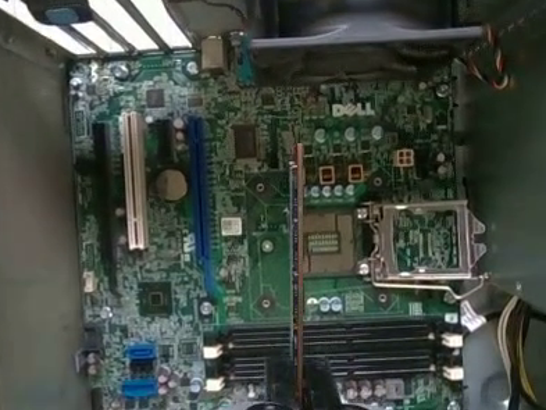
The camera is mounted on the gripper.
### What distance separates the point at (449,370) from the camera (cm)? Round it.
The point at (449,370) sits 34 cm from the camera.

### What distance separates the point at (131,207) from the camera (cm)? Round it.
The point at (131,207) sits 34 cm from the camera.

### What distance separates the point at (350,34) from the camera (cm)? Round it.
The point at (350,34) sits 21 cm from the camera.

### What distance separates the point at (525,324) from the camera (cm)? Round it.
The point at (525,324) sits 36 cm from the camera.

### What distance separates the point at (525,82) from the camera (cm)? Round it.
The point at (525,82) sits 27 cm from the camera.

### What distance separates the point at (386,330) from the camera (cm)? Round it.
The point at (386,330) sits 35 cm from the camera.

